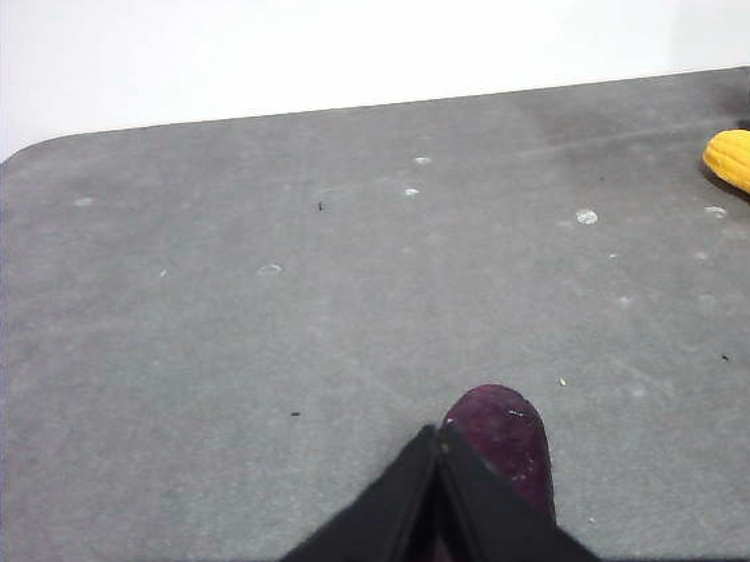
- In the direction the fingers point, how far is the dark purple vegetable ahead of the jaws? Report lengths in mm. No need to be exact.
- Roughly 96 millimetres
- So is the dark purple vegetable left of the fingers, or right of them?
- Right
